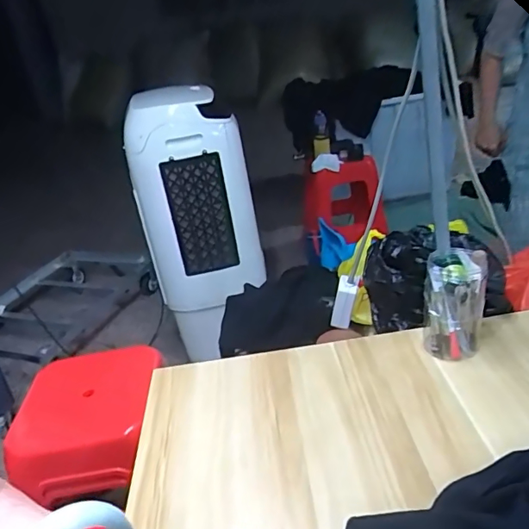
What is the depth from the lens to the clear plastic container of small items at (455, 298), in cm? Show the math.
Edge pixels: (458, 248), (449, 360)
Real size across the line of sight ≈ 17.1 cm
Apparent size = √((458 - 449)² + (360 - 248)²) = 112 px
Focal length ≈ 500 px
Depth = focal length · real size / apparent size = 500 · 17.1 / 112 = 76.3 cm
